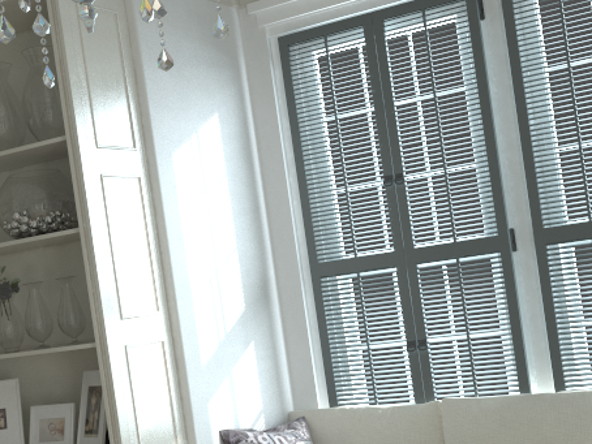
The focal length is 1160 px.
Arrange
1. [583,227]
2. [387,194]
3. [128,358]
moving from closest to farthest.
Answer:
[128,358] → [583,227] → [387,194]

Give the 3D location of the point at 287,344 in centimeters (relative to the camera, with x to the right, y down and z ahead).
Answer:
(-4, 53, 495)

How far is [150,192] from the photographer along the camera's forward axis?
4.29m

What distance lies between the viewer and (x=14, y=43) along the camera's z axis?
180 inches

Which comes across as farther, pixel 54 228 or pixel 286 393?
pixel 286 393

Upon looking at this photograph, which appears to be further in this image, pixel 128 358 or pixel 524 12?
pixel 524 12

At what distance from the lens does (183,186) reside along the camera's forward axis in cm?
443

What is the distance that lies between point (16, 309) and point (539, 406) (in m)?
2.03

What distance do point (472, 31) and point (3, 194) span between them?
6.17 feet

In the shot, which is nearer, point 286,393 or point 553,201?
point 553,201

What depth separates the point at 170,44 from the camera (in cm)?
451

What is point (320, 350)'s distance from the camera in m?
4.92

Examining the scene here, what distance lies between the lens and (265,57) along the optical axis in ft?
16.4

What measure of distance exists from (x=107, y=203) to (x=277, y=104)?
117 cm

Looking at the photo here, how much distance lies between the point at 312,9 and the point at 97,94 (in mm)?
1167

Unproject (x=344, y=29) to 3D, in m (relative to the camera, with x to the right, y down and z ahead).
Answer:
(0.20, -0.78, 4.79)

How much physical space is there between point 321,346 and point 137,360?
1.04 m

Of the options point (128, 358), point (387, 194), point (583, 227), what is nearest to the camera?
point (128, 358)

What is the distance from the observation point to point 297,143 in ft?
16.0

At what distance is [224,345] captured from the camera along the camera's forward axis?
4.52 meters

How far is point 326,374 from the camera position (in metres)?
4.84

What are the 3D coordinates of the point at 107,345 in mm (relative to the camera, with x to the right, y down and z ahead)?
(-646, 424, 3919)

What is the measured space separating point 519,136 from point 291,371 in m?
1.37
